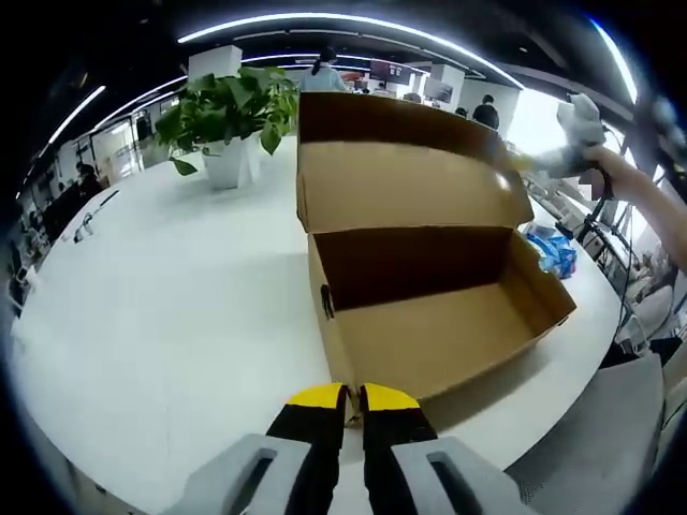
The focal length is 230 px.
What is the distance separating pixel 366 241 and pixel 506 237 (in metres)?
0.218

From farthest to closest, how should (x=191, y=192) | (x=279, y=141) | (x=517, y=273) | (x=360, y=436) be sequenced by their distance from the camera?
1. (x=191, y=192)
2. (x=279, y=141)
3. (x=517, y=273)
4. (x=360, y=436)

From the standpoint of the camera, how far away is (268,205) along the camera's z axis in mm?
399

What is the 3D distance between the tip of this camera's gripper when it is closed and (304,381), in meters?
0.094

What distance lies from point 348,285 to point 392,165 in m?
0.152

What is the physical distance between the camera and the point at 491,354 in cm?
22.4

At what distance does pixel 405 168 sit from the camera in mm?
247

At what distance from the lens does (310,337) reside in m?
0.227

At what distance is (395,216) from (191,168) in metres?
0.523

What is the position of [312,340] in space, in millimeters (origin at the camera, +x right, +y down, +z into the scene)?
(-43, 62, 225)

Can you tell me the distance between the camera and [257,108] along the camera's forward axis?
323mm

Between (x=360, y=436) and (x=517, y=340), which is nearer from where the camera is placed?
(x=360, y=436)

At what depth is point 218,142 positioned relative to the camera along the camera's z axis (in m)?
0.329

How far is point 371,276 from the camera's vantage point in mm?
241

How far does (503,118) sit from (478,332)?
17.791 feet

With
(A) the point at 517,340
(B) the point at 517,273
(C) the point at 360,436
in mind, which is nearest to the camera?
(C) the point at 360,436

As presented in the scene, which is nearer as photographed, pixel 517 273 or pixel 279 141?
pixel 517 273

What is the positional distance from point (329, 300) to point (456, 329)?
17.4 cm

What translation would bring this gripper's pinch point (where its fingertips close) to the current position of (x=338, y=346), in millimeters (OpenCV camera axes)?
(-7, -12, 6)

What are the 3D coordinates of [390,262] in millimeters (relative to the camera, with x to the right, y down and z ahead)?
(37, -19, 235)

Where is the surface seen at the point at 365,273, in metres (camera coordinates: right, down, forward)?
(0.012, -0.008, 0.236)

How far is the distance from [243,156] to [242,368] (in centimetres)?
43.9

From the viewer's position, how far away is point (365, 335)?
0.231m

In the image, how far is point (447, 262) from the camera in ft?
0.866

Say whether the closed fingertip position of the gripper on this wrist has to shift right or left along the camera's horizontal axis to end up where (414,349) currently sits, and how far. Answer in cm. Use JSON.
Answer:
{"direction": "right", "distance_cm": 6.6}

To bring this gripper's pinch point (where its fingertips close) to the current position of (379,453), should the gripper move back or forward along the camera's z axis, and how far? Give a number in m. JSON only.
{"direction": "back", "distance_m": 0.069}
